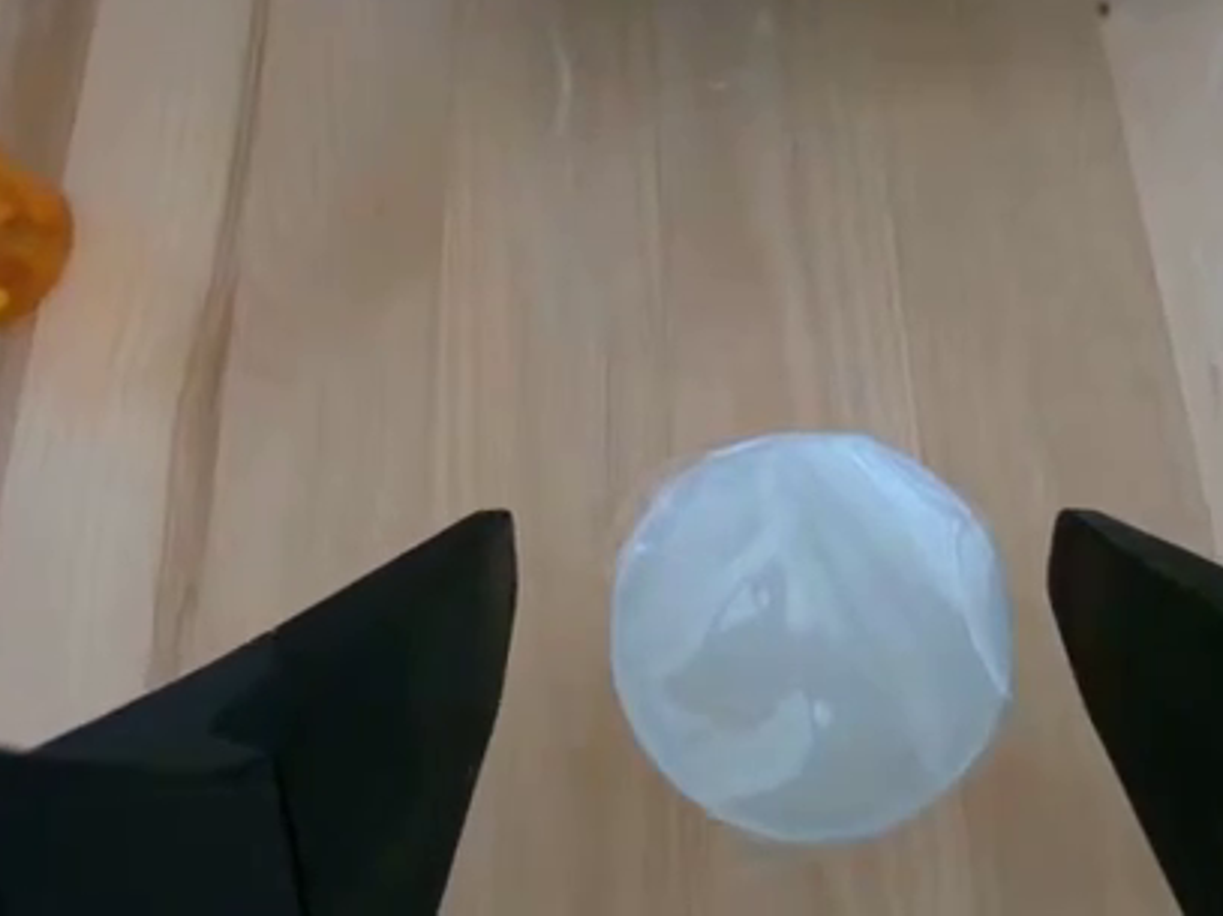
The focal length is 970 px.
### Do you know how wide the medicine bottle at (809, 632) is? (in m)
0.043 meters

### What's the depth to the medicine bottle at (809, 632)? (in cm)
It's 10.5 centimeters away.

